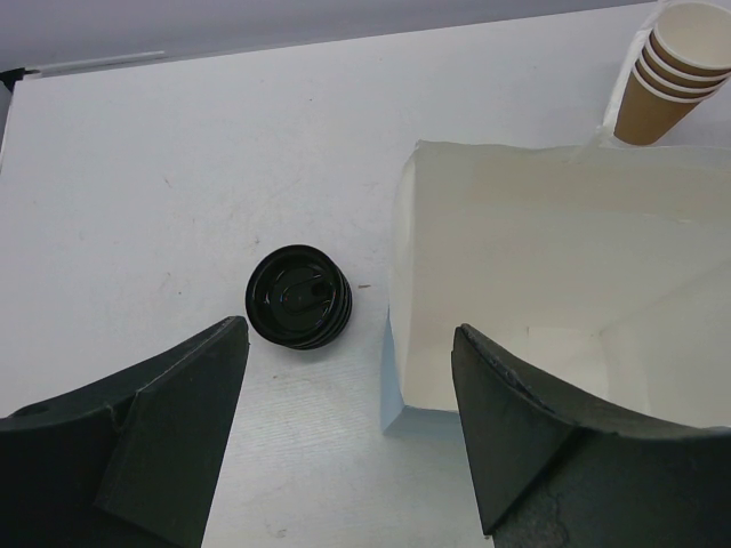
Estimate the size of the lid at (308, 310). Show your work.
Real size ≈ 9.4 cm
Endpoints: (261, 262), (335, 337)
Size in the image = sqrt((335 - 261)^2 + (337 - 262)^2) = 105 px
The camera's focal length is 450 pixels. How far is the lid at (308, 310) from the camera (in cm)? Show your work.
Distance = focal length * real size / size in the image = 450 * 9.4 / 105 = 40.3 cm
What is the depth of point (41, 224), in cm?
49.0
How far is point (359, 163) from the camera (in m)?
0.516
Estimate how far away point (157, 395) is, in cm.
8.6
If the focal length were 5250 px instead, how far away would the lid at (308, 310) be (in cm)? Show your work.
Distance = focal length * real size / size in the image = 5250 * 9.4 / 105 = 470.0 cm
